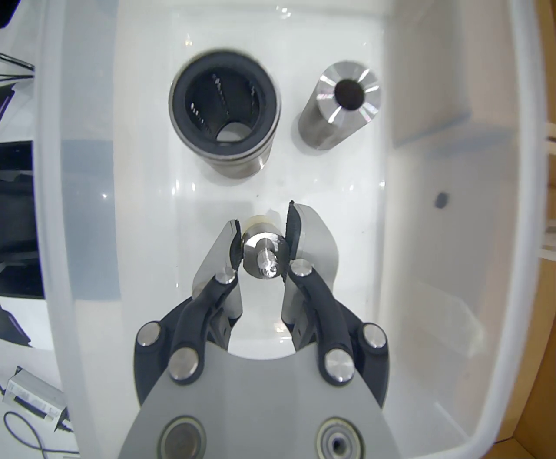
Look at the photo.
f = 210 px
**How wide must the gripper open to fit around the black-lined linear bearing at (224,118) (cm)?**
About 5 cm.

**Which lies at a shorter distance from the camera: the black-lined linear bearing at (224,118) or the steel sleeve at (339,106)?**
The steel sleeve.

**Please determine how far apart the steel sleeve at (339,106) and the black-lined linear bearing at (224,118) are. Give it in cm.**
About 8 cm.

